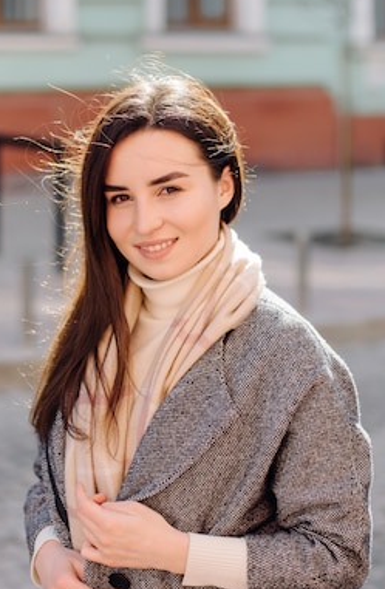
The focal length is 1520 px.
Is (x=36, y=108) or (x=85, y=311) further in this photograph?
(x=36, y=108)

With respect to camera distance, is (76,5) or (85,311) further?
(76,5)

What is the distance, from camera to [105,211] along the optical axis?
2222mm

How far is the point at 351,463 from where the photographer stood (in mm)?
2081

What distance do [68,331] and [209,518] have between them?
0.36m

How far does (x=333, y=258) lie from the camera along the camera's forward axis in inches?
478

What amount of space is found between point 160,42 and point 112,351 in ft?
50.3

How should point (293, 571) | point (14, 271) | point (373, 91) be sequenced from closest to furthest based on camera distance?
point (293, 571)
point (14, 271)
point (373, 91)

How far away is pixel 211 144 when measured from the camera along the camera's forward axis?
7.14 ft

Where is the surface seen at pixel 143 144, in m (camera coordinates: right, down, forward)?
(-0.07, -0.21, 2.14)

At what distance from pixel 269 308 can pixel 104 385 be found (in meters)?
0.26

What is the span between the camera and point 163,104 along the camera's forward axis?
7.04 feet

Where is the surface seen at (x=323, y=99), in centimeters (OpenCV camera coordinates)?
(161, -239, 1860)

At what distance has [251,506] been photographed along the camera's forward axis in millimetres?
2106

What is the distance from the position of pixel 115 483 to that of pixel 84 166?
455 millimetres

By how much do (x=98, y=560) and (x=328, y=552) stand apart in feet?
1.02

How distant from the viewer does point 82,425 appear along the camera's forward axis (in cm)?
217

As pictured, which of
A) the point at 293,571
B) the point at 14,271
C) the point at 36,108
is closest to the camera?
the point at 293,571

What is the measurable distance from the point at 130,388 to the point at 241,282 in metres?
0.22

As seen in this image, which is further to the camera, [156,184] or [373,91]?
[373,91]

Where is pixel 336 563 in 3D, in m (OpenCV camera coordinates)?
(0.19, 0.36, 2.07)

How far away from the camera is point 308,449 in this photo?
2.06 meters

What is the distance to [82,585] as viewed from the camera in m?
2.10
